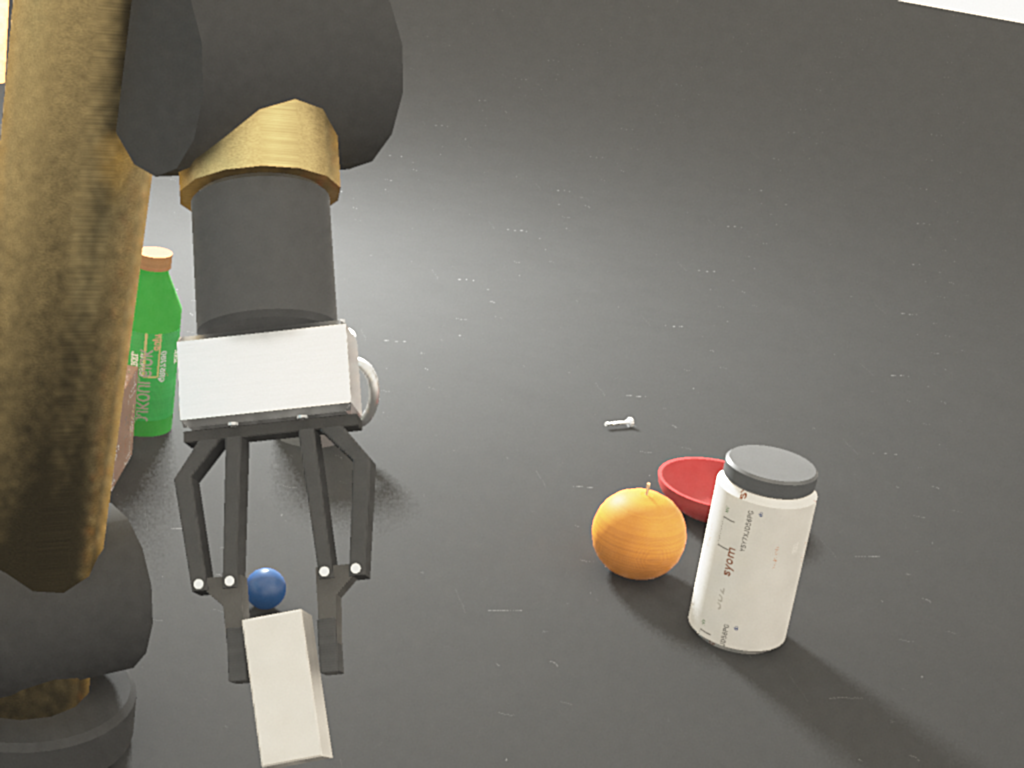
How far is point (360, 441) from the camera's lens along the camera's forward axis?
1.617 metres

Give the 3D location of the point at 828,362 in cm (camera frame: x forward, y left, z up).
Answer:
(203.8, -36.9, 2.5)

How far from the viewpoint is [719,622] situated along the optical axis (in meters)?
1.333

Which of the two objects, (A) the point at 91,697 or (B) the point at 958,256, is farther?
(B) the point at 958,256

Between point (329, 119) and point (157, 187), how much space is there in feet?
4.856

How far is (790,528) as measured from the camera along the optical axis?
1302 millimetres

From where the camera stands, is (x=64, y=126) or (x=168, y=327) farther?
(x=168, y=327)

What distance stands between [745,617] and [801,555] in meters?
0.063

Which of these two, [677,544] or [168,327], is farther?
[168,327]

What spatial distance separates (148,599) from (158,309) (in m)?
0.501

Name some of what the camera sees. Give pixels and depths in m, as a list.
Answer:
- jar (753, 549): 1.305 m
- box (286, 689): 0.813 m

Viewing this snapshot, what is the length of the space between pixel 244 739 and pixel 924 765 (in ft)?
1.554

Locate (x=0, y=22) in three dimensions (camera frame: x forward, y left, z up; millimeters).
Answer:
(2694, 788, 557)

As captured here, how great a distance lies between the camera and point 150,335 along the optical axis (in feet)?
4.991

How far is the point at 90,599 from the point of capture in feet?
3.410

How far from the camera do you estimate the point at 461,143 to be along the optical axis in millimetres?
2809

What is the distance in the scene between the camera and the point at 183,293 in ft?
6.333

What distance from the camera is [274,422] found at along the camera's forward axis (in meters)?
0.851
